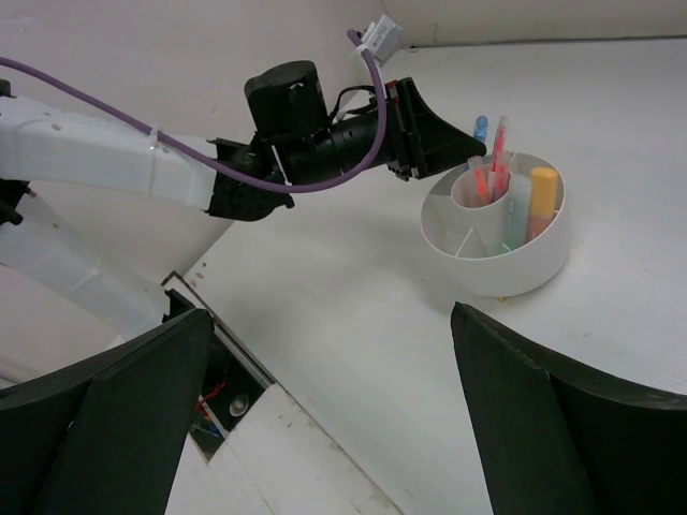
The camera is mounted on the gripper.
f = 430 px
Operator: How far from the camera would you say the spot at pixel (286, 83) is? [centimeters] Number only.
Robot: 36.2
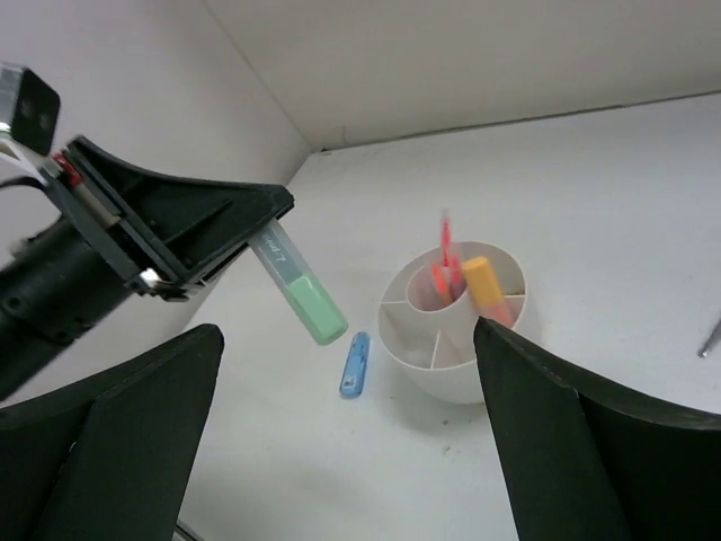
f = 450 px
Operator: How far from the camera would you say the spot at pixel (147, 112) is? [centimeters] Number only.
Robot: 75.0
